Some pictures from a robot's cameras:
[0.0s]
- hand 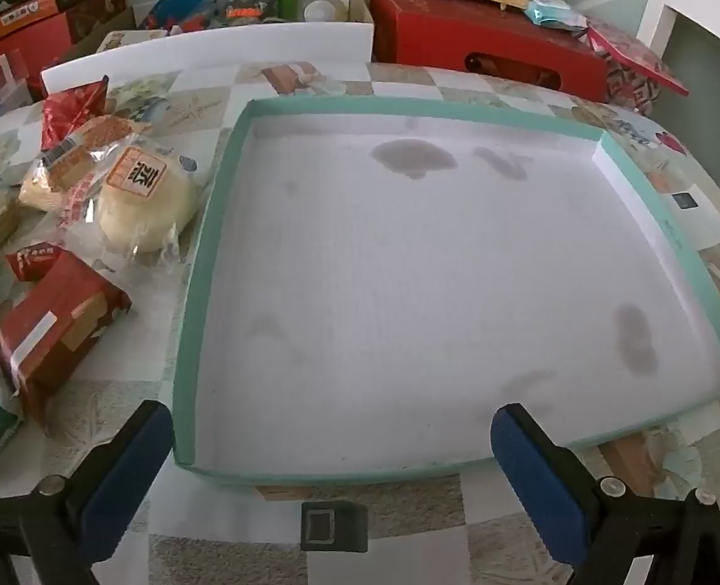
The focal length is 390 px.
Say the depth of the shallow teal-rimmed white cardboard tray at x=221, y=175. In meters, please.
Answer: 0.190 meters
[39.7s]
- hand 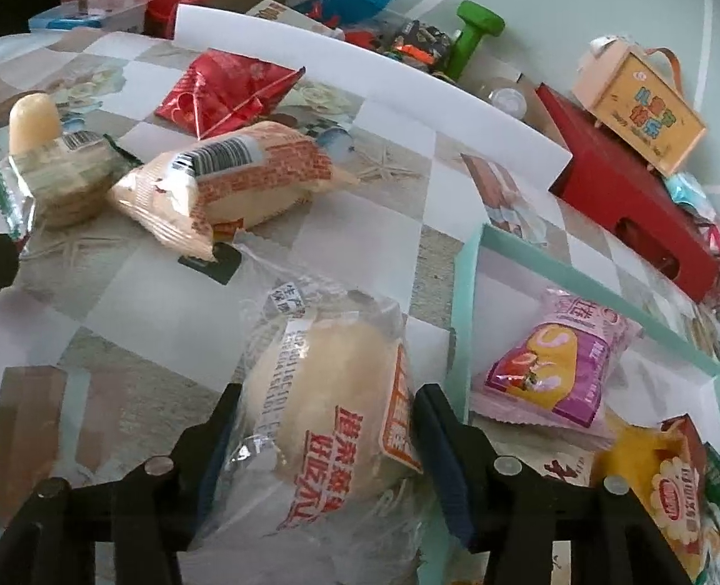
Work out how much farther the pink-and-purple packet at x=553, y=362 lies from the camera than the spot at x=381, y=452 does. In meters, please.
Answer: 0.047 meters
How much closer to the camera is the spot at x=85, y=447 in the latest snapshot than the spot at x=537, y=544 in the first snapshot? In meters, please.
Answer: 0.028 meters
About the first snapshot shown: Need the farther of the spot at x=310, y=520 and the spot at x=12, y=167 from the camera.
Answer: The spot at x=12, y=167
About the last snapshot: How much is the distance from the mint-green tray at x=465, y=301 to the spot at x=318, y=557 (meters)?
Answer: 0.118 meters
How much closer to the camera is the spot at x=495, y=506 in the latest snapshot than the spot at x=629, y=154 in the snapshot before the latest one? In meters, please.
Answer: 0.226 meters
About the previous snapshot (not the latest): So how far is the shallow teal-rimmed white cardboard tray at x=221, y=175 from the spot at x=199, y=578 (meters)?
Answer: 0.191 meters
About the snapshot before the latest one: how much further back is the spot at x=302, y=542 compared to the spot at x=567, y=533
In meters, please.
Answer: 0.058 meters
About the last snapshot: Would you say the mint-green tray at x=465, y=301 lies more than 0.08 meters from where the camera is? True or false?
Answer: True
